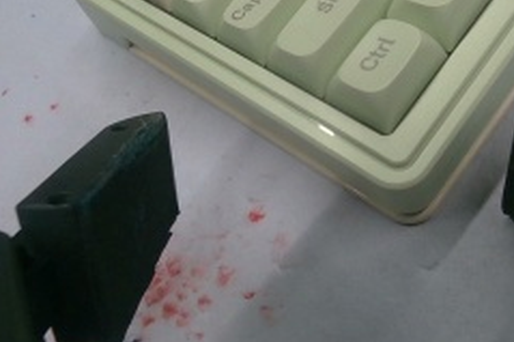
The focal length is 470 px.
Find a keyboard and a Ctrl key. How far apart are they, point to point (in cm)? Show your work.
Keyboard: pixel (358, 26), depth ≈ 10.6 cm
Ctrl key: pixel (390, 67), depth ≈ 9.6 cm
Gap across the image ≈ 1.3 cm
Depth gap = 10.6 − 9.6 = 1.0 cm
Distance = √(gap across the image² + depth gap²) = √(1.3² + 1.0²) = 1.6 cm
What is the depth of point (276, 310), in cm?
11.4
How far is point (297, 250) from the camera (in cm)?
11.9
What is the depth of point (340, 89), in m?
0.10
